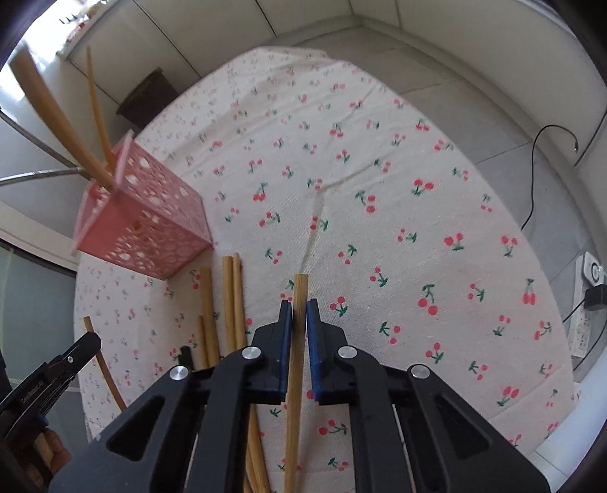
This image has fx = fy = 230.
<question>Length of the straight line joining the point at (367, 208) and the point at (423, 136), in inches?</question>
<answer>I'd say 3.3 in.</answer>
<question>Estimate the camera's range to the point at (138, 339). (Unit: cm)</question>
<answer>Depth: 19.3 cm.</answer>
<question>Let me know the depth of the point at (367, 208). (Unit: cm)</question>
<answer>The point at (367, 208) sits about 15.3 cm away.</answer>
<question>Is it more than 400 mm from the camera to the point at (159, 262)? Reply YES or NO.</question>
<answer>NO</answer>
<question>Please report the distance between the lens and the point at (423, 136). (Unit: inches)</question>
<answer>The camera is 6.1 in from the point at (423, 136).</answer>
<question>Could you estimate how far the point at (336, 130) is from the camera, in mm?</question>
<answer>Its depth is about 186 mm.</answer>
